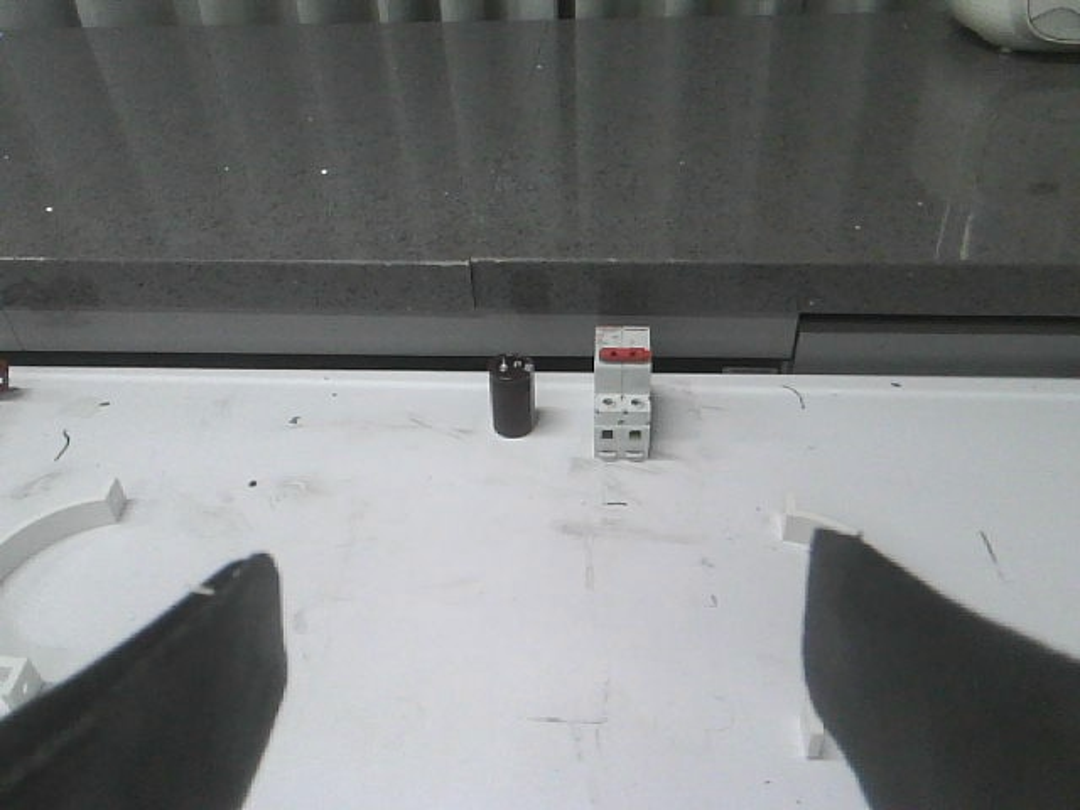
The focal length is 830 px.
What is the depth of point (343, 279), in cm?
57.9
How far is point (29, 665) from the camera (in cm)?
41.6
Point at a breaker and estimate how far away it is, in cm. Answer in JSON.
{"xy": [620, 361], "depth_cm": 51.9}
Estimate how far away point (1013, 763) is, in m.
0.070
